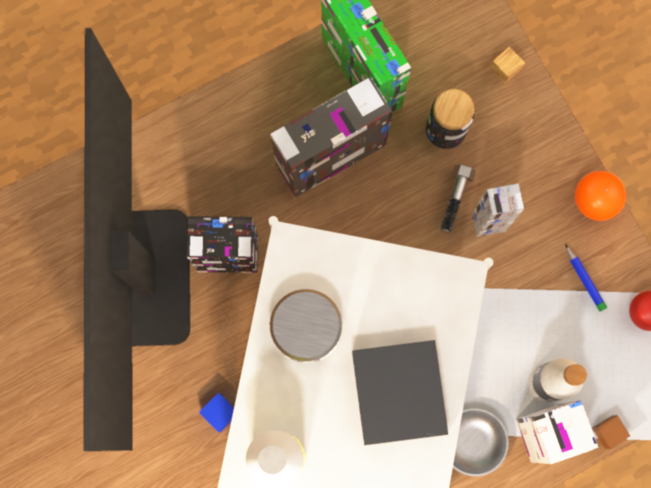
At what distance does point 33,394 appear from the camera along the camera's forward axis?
194.2cm

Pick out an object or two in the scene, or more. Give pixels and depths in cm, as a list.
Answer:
- block (507, 64): 199.1 cm
- bottle (557, 380): 176.8 cm

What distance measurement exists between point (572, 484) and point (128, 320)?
4.326 feet

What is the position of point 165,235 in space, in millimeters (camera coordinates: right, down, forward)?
(-258, -14, 1973)

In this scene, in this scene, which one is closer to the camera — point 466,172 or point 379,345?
point 379,345

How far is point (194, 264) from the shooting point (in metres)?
1.892

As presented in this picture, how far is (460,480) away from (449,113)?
574 millimetres

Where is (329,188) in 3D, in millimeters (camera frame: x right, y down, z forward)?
(6, -91, 1996)

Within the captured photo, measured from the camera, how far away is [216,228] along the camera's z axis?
1815 mm

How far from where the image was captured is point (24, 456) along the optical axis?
75.81 inches

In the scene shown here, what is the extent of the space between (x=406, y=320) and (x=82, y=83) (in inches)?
65.92

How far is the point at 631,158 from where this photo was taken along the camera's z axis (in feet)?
9.448

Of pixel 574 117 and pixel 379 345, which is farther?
pixel 574 117

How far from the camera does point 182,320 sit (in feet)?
6.399

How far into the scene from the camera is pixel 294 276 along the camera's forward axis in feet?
4.804

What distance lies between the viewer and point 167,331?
1.948m

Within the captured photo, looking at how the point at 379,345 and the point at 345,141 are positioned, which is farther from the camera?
the point at 345,141

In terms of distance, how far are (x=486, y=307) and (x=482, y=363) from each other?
9.0 cm
